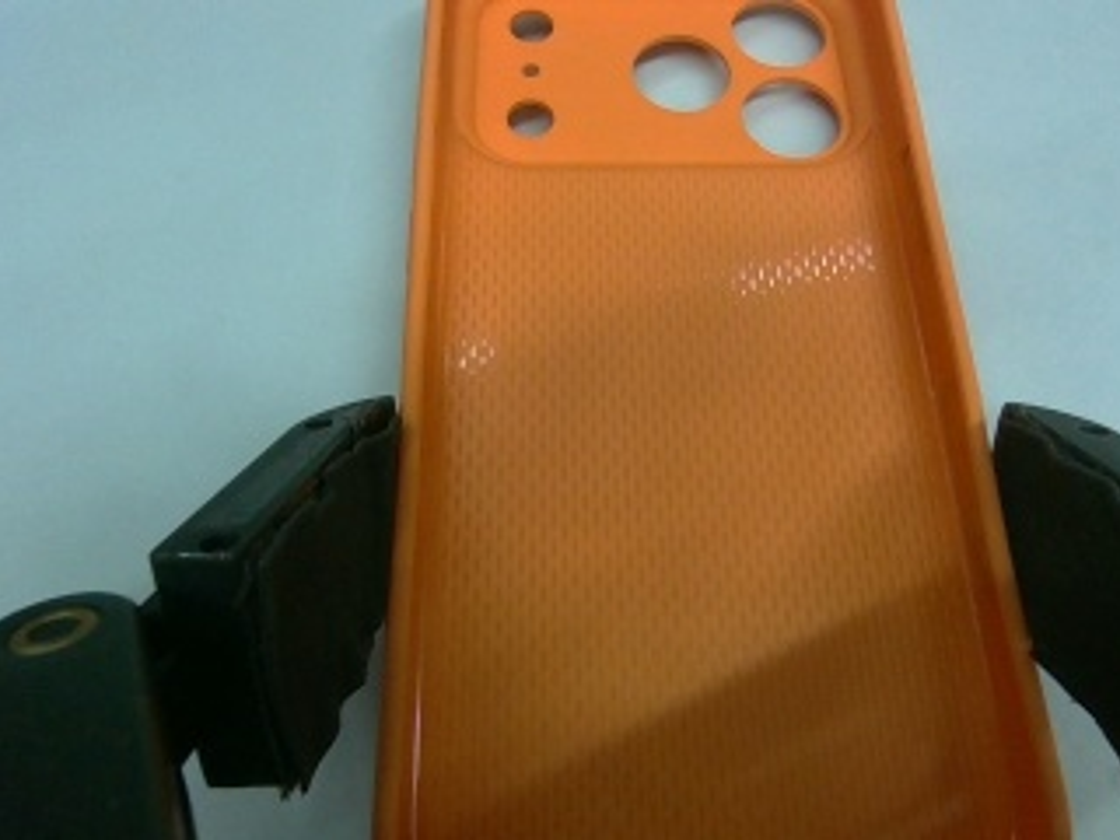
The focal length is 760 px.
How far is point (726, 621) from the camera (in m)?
0.082
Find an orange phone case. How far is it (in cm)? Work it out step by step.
Position in the image: (708, 656)
Opposite edges: (407, 420), (981, 420)
Size in pixels = 981 - 407 = 574 px
Real size ~ 6.6 cm
Depth = focal length * real size / size in pixels = 760 * 6.6 / 574 = 8.7 cm
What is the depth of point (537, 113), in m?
0.109
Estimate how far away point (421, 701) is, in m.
0.079
